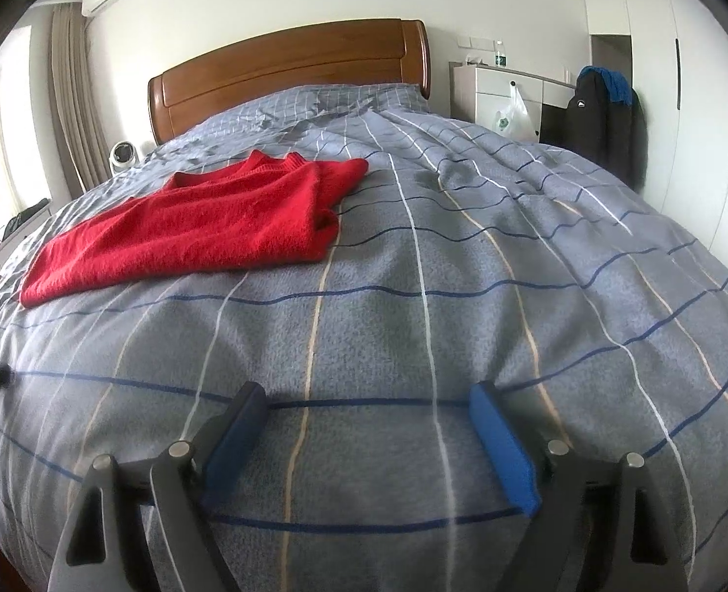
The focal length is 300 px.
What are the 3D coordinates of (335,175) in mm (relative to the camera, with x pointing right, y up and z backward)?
(-24, 102, -240)

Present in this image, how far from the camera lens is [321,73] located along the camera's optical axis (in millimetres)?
1349

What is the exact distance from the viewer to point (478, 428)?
0.080 m

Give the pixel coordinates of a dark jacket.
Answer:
(602,117)

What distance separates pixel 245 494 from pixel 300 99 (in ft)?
4.798

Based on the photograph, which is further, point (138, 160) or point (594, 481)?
point (138, 160)

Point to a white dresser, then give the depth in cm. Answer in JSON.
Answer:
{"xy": [499, 92], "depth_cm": 115.3}

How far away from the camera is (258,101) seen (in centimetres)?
121.2

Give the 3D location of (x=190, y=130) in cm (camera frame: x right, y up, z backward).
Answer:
(-97.0, 93.0, -129.3)

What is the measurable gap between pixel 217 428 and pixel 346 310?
2.67 inches

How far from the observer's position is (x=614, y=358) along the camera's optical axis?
8.8cm

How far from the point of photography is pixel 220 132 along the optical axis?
113.9 cm

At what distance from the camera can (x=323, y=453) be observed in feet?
0.256

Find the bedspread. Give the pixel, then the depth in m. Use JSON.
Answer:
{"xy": [460, 288], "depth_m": 0.129}

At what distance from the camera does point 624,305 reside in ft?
0.373

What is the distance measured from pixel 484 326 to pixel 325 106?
1.343 meters

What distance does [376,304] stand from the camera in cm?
12.3

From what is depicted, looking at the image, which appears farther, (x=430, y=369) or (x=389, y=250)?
(x=389, y=250)

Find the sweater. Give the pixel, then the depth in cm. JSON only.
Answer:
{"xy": [201, 224], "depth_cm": 18.5}

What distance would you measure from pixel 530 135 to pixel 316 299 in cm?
166.2

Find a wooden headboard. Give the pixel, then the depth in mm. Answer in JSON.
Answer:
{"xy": [289, 68], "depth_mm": 1325}

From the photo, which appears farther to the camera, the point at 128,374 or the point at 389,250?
the point at 389,250

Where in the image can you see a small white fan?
(123,156)
